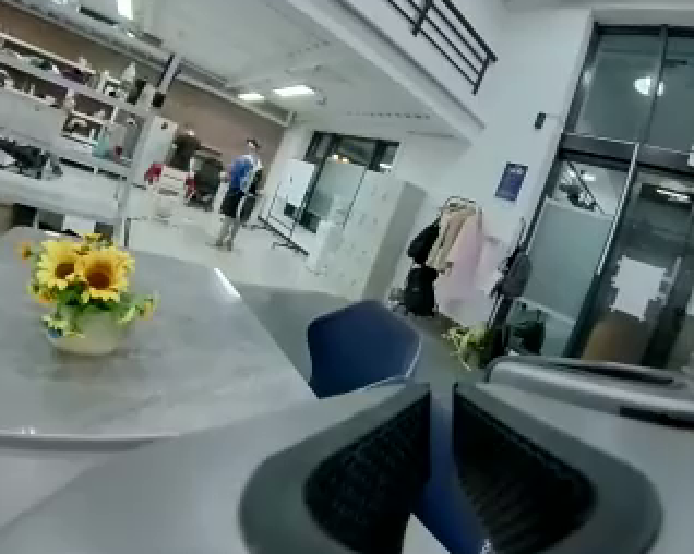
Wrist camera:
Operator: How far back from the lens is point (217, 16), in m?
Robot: 3.078 meters or so.
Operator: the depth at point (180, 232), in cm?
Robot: The camera is 438.6 centimeters from point (180, 232).
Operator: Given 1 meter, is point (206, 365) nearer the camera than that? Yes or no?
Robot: Yes.
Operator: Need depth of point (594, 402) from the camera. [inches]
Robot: Roughly 4.1 inches.
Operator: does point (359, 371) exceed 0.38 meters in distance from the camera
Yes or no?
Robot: Yes.
